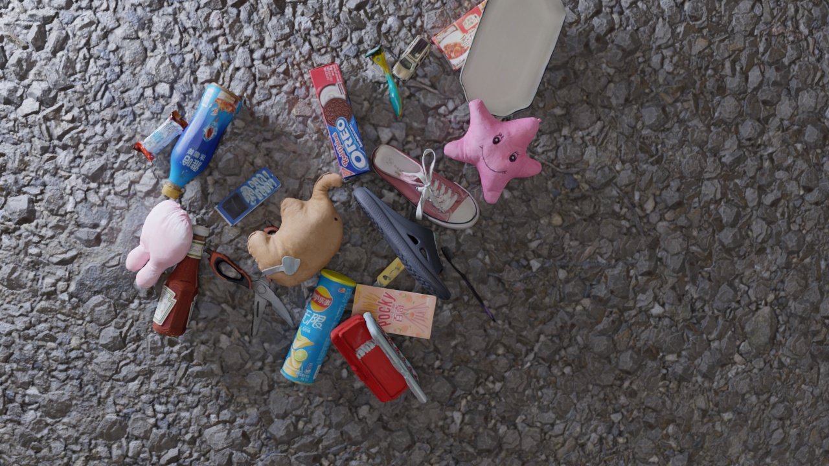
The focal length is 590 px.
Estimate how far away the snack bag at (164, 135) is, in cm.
107.7
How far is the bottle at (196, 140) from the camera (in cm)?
106.8
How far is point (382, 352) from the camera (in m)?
1.056
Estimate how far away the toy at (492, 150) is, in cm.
112.2
